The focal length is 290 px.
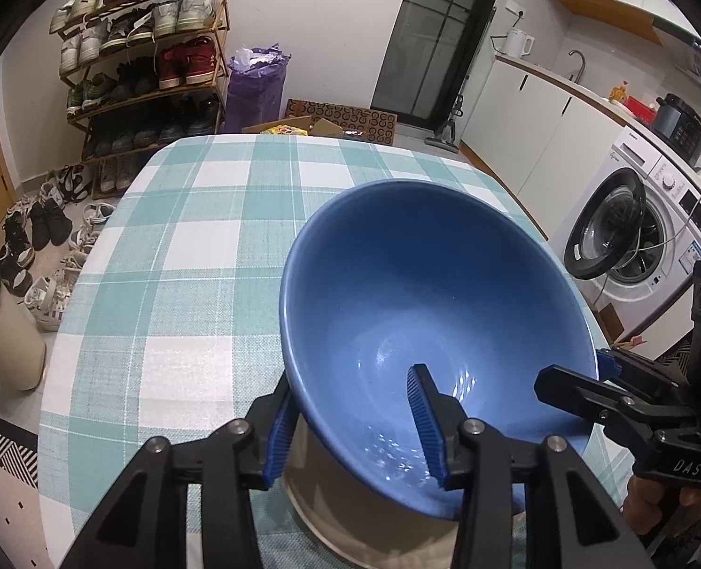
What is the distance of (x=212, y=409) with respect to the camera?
17.3 cm

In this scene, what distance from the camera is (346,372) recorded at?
148 mm

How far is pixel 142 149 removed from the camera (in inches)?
31.18

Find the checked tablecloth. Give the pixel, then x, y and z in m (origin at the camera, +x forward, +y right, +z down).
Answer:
(179,247), at (0.259, -0.176, -0.039)

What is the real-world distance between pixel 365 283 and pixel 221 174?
307 millimetres

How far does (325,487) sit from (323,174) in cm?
38.3

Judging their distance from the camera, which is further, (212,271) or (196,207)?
(196,207)

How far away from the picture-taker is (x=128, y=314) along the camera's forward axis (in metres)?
0.198

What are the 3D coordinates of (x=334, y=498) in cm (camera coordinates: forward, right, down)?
(13.7, -1.0, 12.7)

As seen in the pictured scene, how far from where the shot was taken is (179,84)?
67.1 centimetres

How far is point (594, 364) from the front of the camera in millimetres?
114

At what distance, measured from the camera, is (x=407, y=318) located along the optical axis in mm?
184

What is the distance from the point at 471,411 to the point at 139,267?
1.022 feet

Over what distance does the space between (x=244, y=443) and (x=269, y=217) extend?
28.0 cm

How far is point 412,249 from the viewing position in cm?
17.8

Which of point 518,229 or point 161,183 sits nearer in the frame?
point 518,229

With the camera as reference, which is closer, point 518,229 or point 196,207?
point 518,229

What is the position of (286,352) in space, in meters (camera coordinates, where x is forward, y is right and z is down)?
(0.087, -0.020, 0.021)
